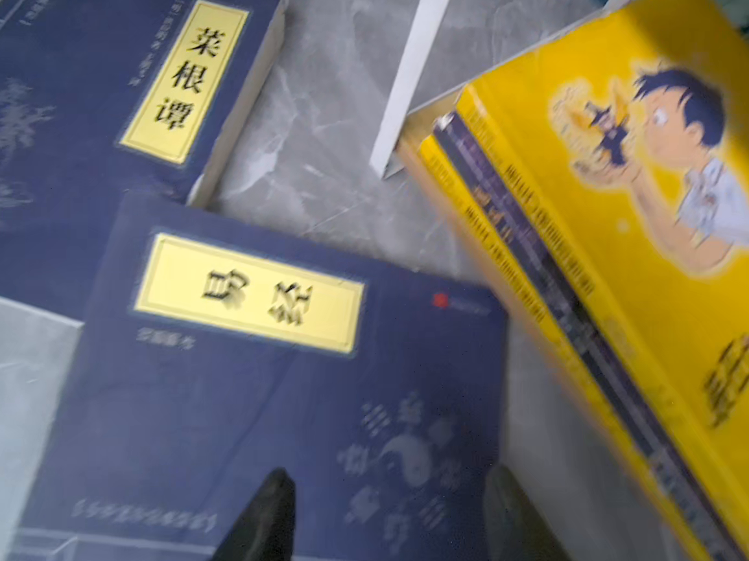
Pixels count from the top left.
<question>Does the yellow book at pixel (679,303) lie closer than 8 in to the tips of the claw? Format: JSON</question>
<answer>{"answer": true}</answer>
